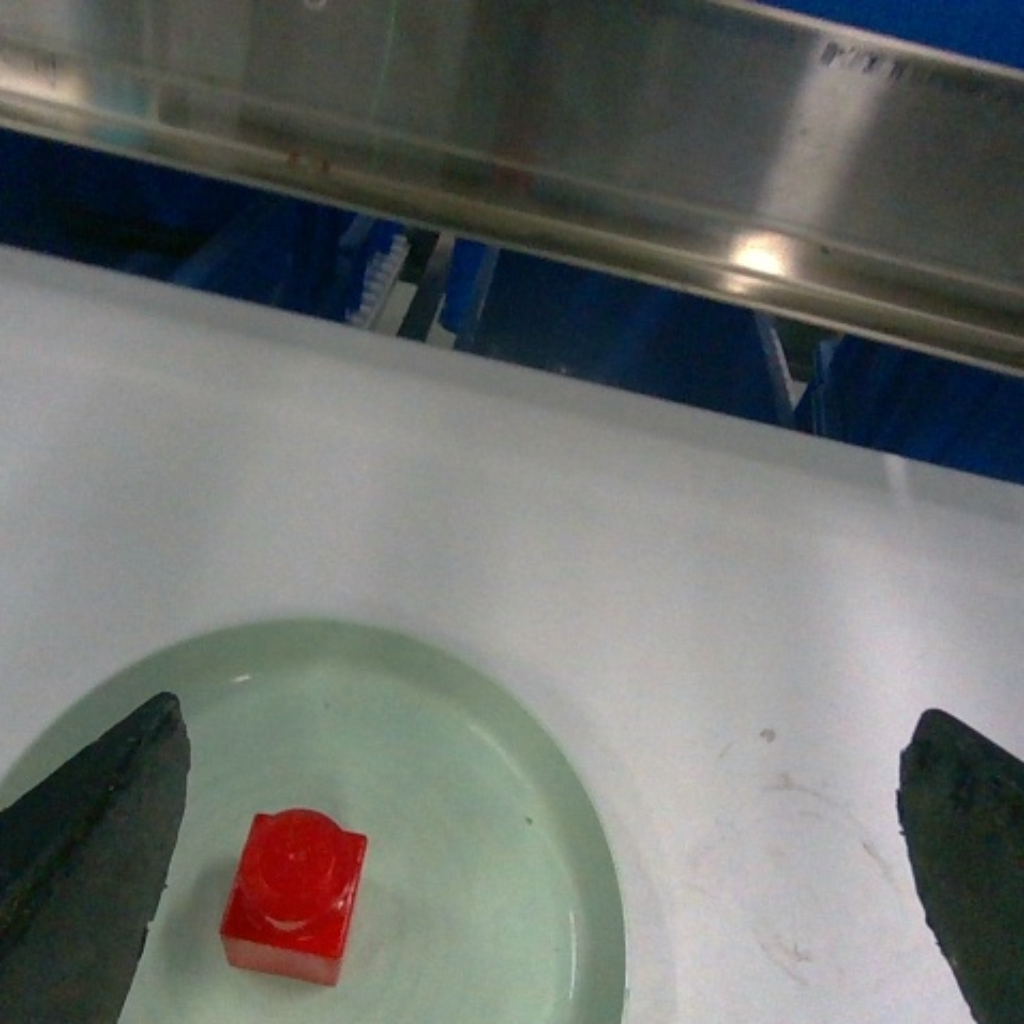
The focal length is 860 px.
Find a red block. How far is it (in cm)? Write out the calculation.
Location: (288, 915)
Opposite edges: (235, 880), (354, 905)
Size in the image = sqrt((354 - 235)^2 + (905 - 880)^2) = 122 px
Actual size ≈ 3.0 cm
Distance = focal length * actual size / size in the image = 860 * 3.0 / 122 = 21.1 cm
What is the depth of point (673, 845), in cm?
28.1
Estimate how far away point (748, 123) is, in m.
0.290
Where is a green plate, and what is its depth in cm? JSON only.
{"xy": [487, 922], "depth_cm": 25.3}
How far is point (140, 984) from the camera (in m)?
0.229
